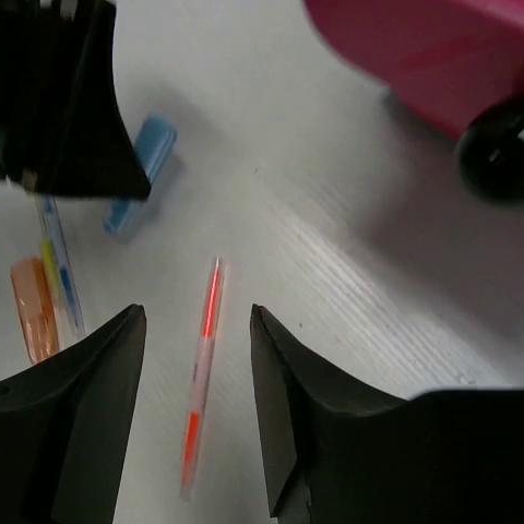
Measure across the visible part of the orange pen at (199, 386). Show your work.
Actual span ≈ 15.5 cm
Opposite edges: (182, 498), (219, 259)
Apparent span = √((219 − 182)² + (498 − 259)²) = 242 px
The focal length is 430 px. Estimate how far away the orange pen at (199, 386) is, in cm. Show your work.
Depth = focal length × actual span ÷ apparent span = 430 × 15.5 ÷ 242 = 27.5 cm
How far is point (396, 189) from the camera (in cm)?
27.2
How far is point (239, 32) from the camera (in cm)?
33.4
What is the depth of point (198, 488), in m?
0.266
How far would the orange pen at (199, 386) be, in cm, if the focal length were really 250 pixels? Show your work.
Depth = focal length × actual span ÷ apparent span = 250 × 15.5 ÷ 242 = 16.0 cm
